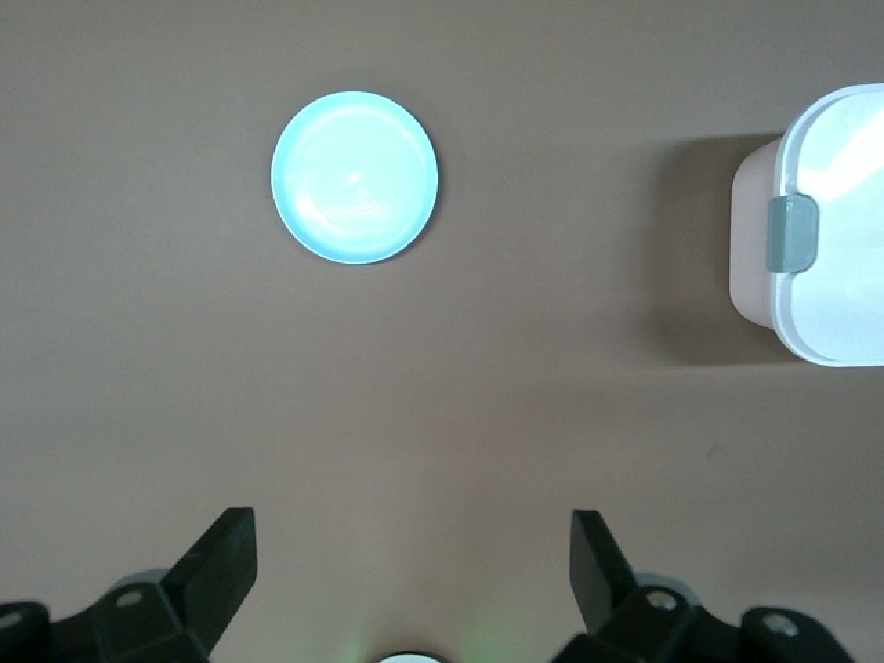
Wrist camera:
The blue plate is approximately 18.4 cm in width.
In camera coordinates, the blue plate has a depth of 59.9 cm.
